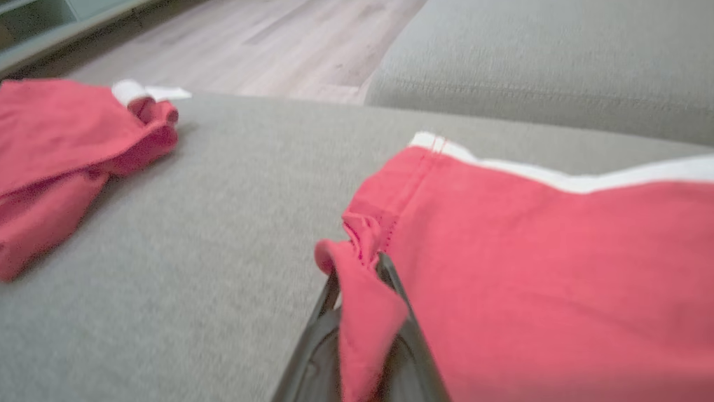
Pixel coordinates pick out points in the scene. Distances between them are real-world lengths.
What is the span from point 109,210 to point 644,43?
21.46 inches

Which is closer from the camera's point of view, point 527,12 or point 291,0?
point 527,12

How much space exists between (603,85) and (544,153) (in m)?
0.211

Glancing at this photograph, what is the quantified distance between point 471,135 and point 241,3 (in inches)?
95.33

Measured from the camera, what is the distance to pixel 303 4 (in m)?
2.050

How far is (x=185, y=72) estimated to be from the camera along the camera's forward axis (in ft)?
5.005

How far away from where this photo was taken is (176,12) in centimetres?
230.3

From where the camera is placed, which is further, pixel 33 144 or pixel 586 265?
pixel 33 144

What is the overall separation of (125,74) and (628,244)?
6.395 feet

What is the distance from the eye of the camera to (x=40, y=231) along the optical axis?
209mm

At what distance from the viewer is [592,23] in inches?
16.94

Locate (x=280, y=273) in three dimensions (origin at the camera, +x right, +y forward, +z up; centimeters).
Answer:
(-4.0, 17.8, -3.8)

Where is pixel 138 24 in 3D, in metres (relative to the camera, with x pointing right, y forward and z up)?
(-1.347, 2.222, 1.086)

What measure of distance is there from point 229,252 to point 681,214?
0.742 feet

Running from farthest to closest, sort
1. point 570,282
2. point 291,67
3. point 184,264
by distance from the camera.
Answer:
point 291,67 > point 184,264 > point 570,282

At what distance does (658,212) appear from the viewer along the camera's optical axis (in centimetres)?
15.7

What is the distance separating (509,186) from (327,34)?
5.412 ft

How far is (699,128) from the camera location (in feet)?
1.117

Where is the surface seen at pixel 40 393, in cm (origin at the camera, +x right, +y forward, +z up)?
(-14.9, 14.9, -9.0)

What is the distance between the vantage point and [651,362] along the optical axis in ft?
0.383

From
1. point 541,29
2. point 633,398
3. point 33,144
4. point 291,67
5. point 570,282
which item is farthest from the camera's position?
point 291,67

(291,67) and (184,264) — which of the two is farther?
(291,67)

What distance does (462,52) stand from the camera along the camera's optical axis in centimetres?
44.5
